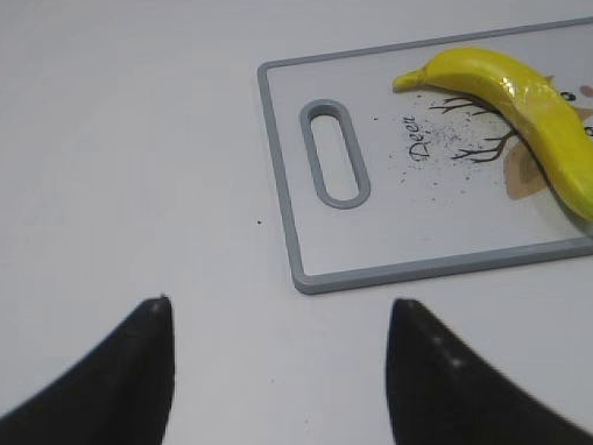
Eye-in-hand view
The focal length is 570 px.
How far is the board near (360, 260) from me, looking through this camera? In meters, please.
0.386
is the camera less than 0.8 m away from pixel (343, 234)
yes
